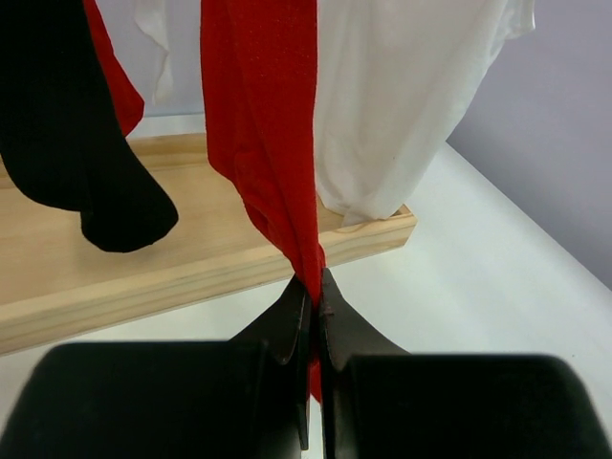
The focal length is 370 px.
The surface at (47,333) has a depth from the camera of 32.8 cm.
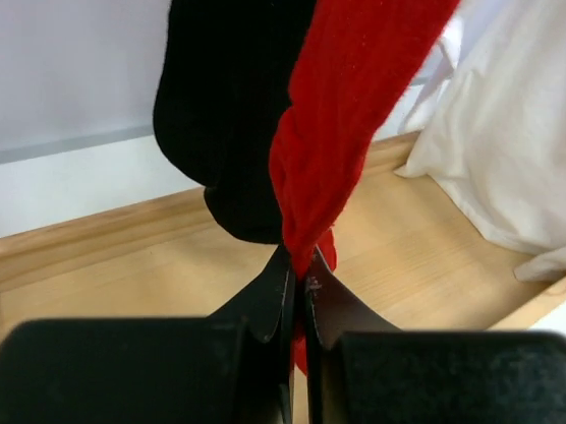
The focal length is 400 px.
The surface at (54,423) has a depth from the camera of 3.1 cm.
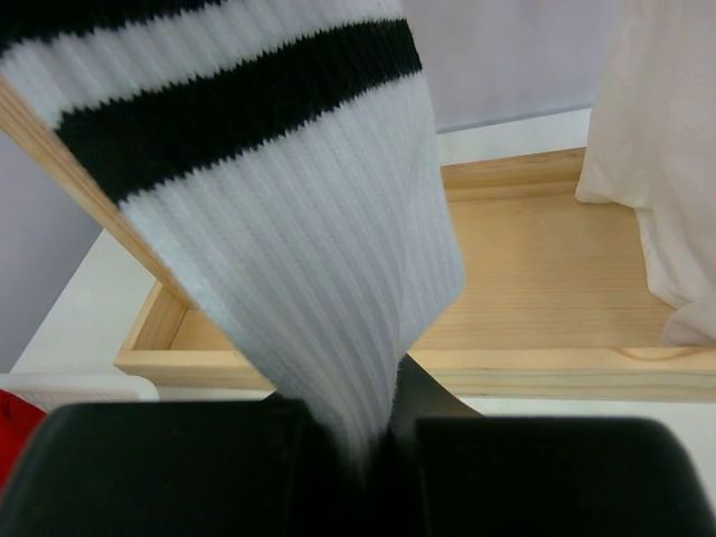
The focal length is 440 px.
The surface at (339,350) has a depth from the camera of 6.8 cm.
